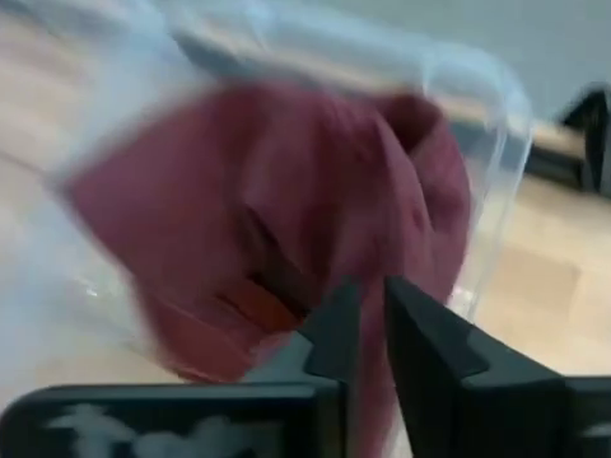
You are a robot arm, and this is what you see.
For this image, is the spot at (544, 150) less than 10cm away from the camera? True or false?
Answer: false
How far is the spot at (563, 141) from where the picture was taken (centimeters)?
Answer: It's 28.9cm away.
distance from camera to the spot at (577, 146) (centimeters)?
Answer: It's about 28.4cm away.
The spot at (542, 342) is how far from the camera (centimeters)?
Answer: 27.8cm from the camera.
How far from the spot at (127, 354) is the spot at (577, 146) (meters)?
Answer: Roughly 0.384m.
